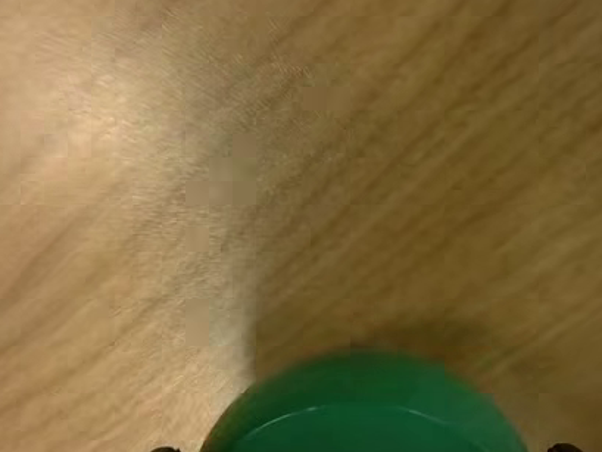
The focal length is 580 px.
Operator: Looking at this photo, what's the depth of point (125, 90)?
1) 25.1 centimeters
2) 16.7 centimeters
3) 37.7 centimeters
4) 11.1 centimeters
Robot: 4
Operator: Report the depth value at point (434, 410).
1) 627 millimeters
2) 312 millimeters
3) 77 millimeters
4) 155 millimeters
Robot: 3
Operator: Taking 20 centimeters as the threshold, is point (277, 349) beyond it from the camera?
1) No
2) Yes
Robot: 1
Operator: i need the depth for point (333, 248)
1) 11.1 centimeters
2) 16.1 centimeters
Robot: 1
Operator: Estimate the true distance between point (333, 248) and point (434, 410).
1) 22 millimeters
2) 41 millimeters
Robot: 2
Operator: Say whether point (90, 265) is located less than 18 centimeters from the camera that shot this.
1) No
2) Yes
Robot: 2
